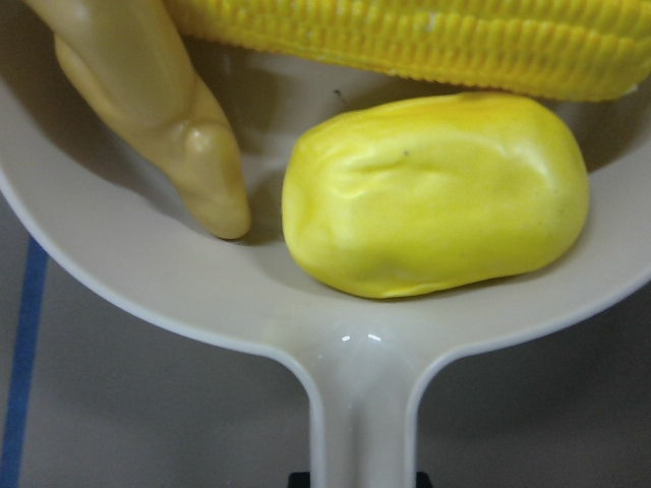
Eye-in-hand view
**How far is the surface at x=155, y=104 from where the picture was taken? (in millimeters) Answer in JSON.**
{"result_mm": 133}

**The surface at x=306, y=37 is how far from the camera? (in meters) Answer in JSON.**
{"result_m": 0.143}

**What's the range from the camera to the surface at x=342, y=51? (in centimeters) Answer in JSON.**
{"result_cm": 14.6}

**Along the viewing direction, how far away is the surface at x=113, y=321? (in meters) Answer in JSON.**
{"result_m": 0.241}

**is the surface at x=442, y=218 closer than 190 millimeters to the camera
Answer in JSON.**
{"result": true}

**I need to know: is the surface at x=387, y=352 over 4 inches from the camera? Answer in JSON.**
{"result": true}

